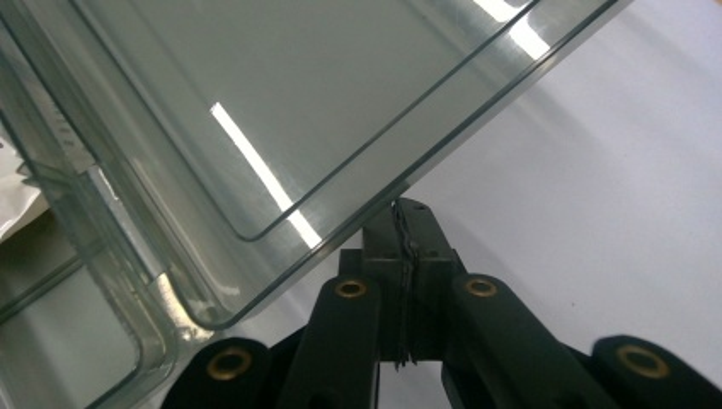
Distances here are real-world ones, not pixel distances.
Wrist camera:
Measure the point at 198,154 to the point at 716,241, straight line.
16.1 cm
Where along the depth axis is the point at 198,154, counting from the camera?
12.2 cm
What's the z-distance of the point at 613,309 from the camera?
10.5 cm
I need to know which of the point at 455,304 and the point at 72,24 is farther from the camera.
the point at 72,24
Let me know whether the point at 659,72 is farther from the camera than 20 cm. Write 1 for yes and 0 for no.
0
